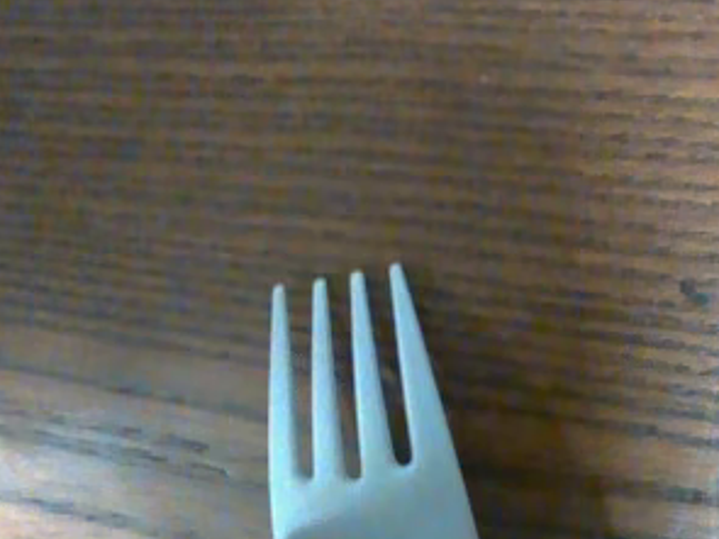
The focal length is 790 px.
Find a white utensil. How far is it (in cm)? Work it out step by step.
Position in the image: (371, 532)
Opposite edges: (274, 536), (464, 494)
Span in the image = √((464 - 274)² + (536 - 494)²) = 195 px
True span ≈ 2.4 cm
Distance from the camera = focal length × true span / span in the image = 790 × 2.4 / 195 = 9.7 cm
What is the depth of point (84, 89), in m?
0.105
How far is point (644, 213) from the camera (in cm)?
9.0
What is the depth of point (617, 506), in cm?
9.6
